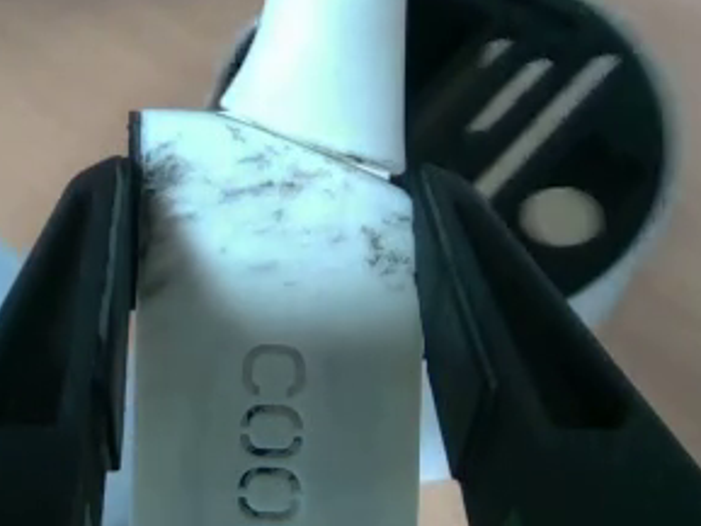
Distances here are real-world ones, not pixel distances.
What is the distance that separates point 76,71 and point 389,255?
1.674 feet

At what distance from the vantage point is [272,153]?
0.406 ft

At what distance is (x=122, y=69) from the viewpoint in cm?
56.5

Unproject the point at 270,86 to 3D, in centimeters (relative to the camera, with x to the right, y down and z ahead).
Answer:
(-1.3, -2.8, 12.6)

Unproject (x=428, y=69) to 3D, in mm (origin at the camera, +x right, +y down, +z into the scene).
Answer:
(26, -69, 288)

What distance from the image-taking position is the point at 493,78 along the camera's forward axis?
275mm

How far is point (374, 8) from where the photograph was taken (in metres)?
0.13

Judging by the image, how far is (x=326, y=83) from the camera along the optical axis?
0.411ft

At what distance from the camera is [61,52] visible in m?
0.58

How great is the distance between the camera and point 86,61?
57.2cm

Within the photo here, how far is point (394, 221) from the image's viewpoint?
0.13m

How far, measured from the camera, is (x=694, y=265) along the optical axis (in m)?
0.48

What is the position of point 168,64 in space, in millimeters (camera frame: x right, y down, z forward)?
(-134, -146, 565)
